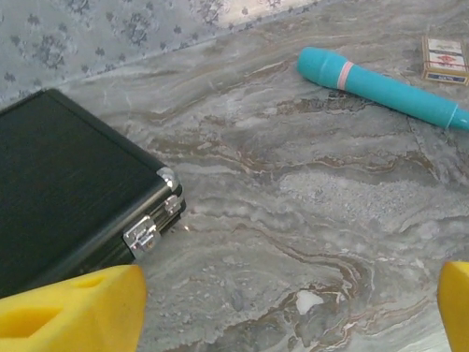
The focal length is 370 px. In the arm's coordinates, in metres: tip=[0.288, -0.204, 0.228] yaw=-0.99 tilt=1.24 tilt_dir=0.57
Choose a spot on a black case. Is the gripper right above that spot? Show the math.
Black case: at (78, 201)
Spot straight below the gripper: below the image
Offset right in the image ≈ -0.164 m
Offset up in the image ≈ 0.131 m
Image right, in the arm's axes = (cos(yaw), sin(yaw)) = (cos(-0.99), sin(-0.99)) = (0.549, -0.836)
Image up, in the arm's axes = (-sin(yaw), cos(yaw)) = (0.836, 0.549)
Move = offset right × image right + offset up × image up = -0.164 × (0.549, -0.836) + 0.131 × (0.836, 0.549) = (0.019, 0.209) m
Goal = tip + move = (0.288, -0.204) + (0.019, 0.209) = (0.307, 0.005) m
Distance to move = √(0.019² + 0.209²) = 0.210 m
Lined up (within 0.02 m)? 0.210 ≥ 0.02, so no
